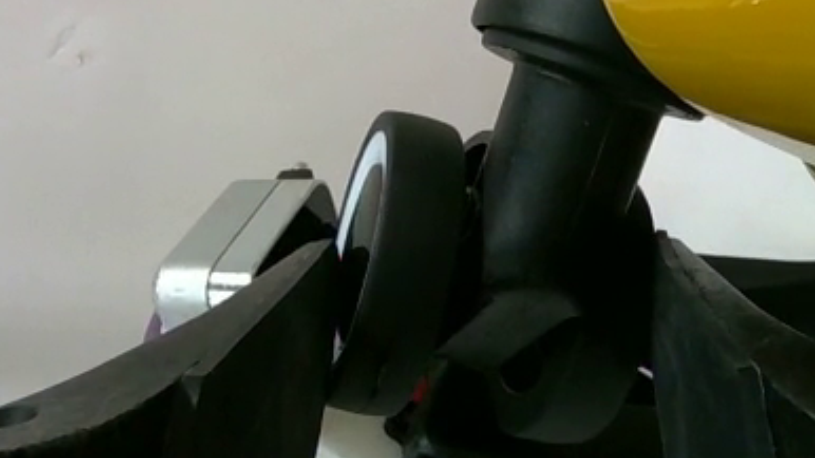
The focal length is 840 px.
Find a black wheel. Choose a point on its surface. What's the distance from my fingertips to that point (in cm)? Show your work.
Where the fingertips would meet: at (489, 261), depth ~ 14.9 cm
Black wheel: at (400, 226), depth ~ 13.1 cm
Forward = object depth - fingertip depth = 13.1 - 14.9 = -1.8 cm
Right of the fingertips ~ -1.3 cm
Down from the fingertips ~ -0.8 cm
Straight-line distance = sqrt(forward**2 + right**2 + down**2) = sqrt((-1.8)**2 + (-1.3)**2 + (-0.8)**2) = 2.4 cm
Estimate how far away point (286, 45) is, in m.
0.665
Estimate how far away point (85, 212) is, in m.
0.654
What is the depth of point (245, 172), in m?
0.676
